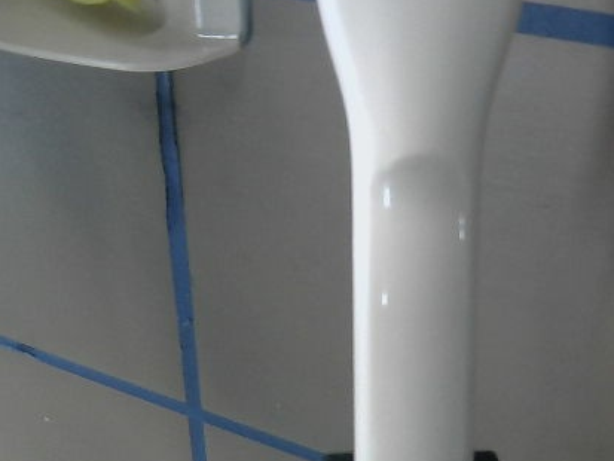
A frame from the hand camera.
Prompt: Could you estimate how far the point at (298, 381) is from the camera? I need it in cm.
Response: ~33.9 centimetres

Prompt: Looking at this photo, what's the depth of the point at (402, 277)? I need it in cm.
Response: ~12.3 centimetres

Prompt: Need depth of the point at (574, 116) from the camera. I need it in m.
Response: ~0.217 metres

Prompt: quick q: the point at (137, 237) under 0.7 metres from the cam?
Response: yep

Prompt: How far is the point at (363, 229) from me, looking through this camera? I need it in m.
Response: ~0.126 metres

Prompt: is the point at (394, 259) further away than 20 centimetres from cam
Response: nope

